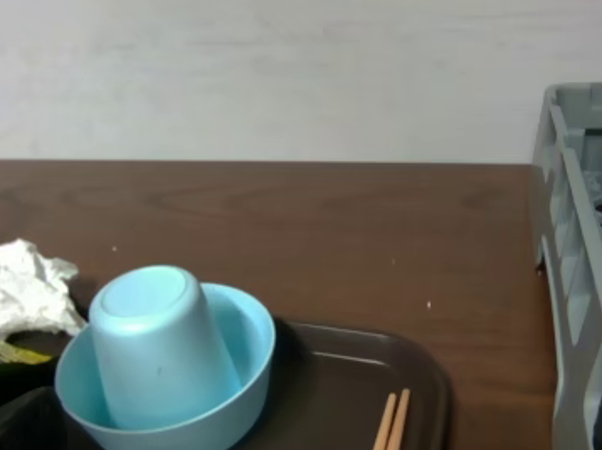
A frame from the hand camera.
width (the pale blue-white cup): 6.0 centimeters
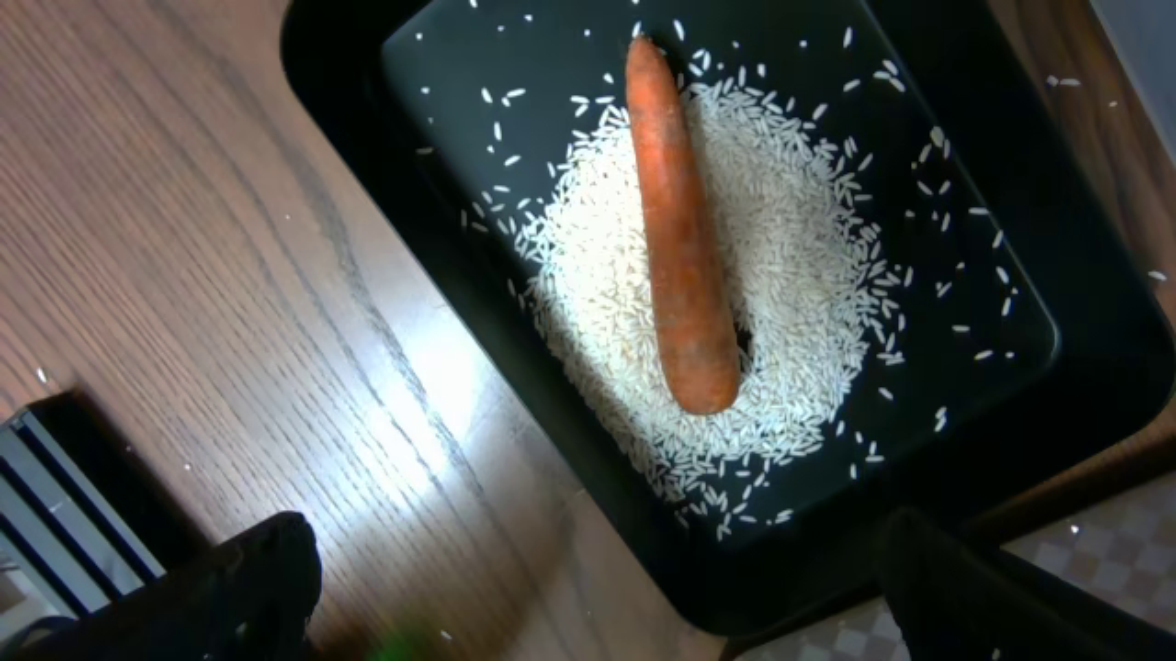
width (the carrot): 2.3 centimeters
